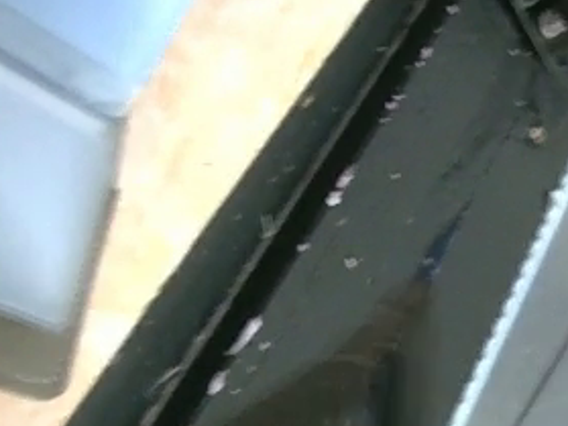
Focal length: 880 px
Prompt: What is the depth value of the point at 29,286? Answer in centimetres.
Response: 22.3 centimetres

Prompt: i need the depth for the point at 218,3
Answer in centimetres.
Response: 28.9 centimetres

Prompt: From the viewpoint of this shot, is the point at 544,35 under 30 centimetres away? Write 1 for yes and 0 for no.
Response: 0

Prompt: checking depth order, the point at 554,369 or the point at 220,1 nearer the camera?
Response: the point at 554,369

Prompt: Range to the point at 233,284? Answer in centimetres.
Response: 30.7 centimetres

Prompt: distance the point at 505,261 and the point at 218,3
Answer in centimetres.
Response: 18.3 centimetres

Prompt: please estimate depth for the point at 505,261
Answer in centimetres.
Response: 39.4 centimetres

